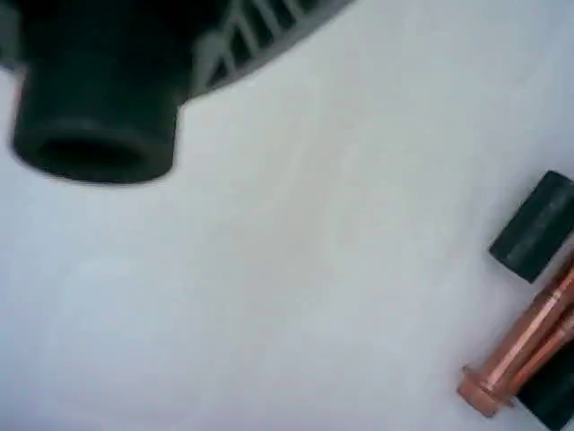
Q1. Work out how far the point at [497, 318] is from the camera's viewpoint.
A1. 26 centimetres

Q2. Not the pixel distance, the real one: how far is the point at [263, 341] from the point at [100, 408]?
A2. 11 centimetres

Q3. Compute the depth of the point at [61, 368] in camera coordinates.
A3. 26 centimetres

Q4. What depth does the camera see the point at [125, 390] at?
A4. 26 centimetres

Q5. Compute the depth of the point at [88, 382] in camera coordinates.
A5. 26 centimetres

